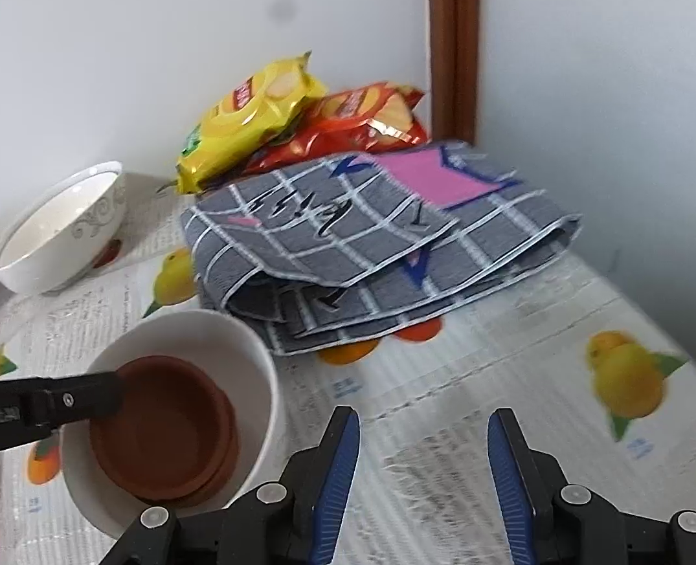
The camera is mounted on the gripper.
The spot at [669, 408] is at a depth of 170 mm.
From the spot at [219, 492] to the spot at [592, 520] it is 159 mm.
The distance from the camera to the spot at [227, 266] is 214 mm.
Out of the spot at [219, 492] and the spot at [458, 171], the one further from the camera is the spot at [458, 171].
The z-distance from the camera to the spot at [181, 553] is 64 mm.
Of the spot at [592, 520] and the spot at [491, 176], the one farther from the camera is the spot at [491, 176].
